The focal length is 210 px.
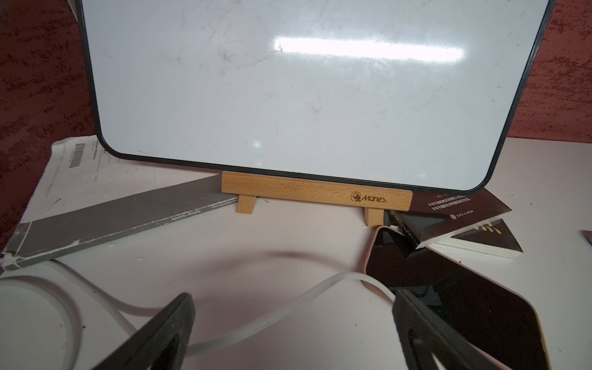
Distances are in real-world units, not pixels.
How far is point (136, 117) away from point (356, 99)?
219mm

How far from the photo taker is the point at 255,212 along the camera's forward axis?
247mm

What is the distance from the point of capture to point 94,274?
0.184 meters

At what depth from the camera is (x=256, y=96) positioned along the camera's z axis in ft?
0.661

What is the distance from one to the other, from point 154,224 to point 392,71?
0.276 meters

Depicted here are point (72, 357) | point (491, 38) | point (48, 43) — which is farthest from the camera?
point (48, 43)

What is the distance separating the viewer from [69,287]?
0.175 metres

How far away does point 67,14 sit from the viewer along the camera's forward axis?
29.0cm

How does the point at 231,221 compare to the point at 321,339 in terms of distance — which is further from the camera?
the point at 231,221

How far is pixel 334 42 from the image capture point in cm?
18.9

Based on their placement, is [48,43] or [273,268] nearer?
[273,268]

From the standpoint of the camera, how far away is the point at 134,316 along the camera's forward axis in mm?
165

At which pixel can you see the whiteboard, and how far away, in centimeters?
(224,96), 20.2 centimeters

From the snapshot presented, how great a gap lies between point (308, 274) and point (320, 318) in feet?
0.120

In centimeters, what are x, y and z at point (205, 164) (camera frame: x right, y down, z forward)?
(-9.4, -1.9, 22.1)

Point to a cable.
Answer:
(275, 316)

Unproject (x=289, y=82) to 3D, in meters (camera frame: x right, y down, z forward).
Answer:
(-0.004, -0.090, 0.198)

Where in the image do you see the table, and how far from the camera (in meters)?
(224, 243), 0.216 meters

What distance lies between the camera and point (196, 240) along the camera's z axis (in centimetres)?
21.6

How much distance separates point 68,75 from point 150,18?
222 mm
